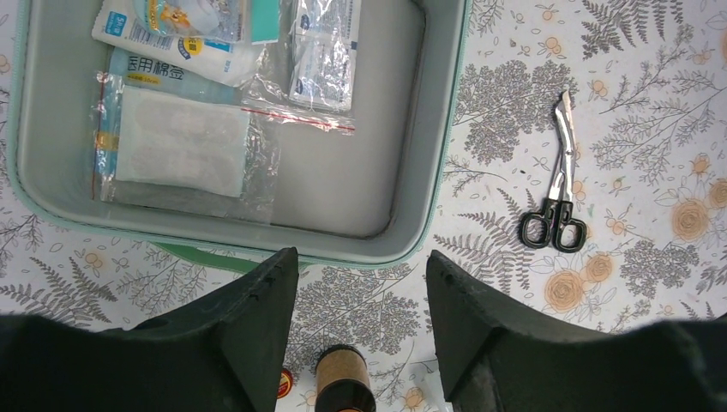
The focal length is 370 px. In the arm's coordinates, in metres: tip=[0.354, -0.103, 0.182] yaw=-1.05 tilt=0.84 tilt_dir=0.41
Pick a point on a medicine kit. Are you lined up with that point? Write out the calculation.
Medicine kit: pixel (236, 133)
Spot straight below the gripper: (338, 225)
Gap right in the picture ≈ -0.076 m
Gap up in the picture ≈ 0.069 m
Picture right, in the arm's axes = (cos(yaw), sin(yaw)) = (cos(-1.05), sin(-1.05)) = (0.498, -0.867)
Picture up, in the arm's axes = (-sin(yaw), cos(yaw)) = (0.867, 0.498)
Move = gap right * picture right + gap up * picture up = -0.076 * (0.498, -0.867) + 0.069 * (0.867, 0.498) = (0.022, 0.100) m
New position = tip + move = (0.354, -0.103) + (0.022, 0.100) = (0.376, -0.003) m
Length of the move = sqrt(0.022^2 + 0.100^2) = 0.102 m
Lined up (within 0.02 m)? 0.102 >= 0.02, so no
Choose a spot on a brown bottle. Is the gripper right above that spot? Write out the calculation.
Brown bottle: pixel (341, 373)
Spot straight below the gripper: (338, 225)
Gap right in the picture ≈ 0.001 m
Gap up in the picture ≈ -0.110 m
Picture right, in the arm's axes = (cos(yaw), sin(yaw)) = (cos(-1.05), sin(-1.05)) = (0.498, -0.867)
Picture up, in the arm's axes = (-sin(yaw), cos(yaw)) = (0.867, 0.498)
Move = gap right * picture right + gap up * picture up = 0.001 * (0.498, -0.867) + (-0.110) * (0.867, 0.498) = (-0.095, -0.056) m
New position = tip + move = (0.354, -0.103) + (-0.095, -0.056) = (0.259, -0.159) m
Length of the move = sqrt((-0.095)^2 + (-0.056)^2) = 0.110 m
Lined up (within 0.02 m)? 0.110 >= 0.02, so no
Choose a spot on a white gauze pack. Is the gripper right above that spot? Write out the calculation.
White gauze pack: pixel (183, 148)
Spot straight below the gripper: (338, 225)
Gap right in the picture ≈ -0.115 m
Gap up in the picture ≈ 0.058 m
Picture right, in the arm's axes = (cos(yaw), sin(yaw)) = (cos(-1.05), sin(-1.05)) = (0.498, -0.867)
Picture up, in the arm's axes = (-sin(yaw), cos(yaw)) = (0.867, 0.498)
Move = gap right * picture right + gap up * picture up = -0.115 * (0.498, -0.867) + 0.058 * (0.867, 0.498) = (-0.007, 0.129) m
New position = tip + move = (0.354, -0.103) + (-0.007, 0.129) = (0.347, 0.026) m
Length of the move = sqrt((-0.007)^2 + 0.129^2) = 0.129 m
Lined up (within 0.02 m)? 0.129 >= 0.02, so no
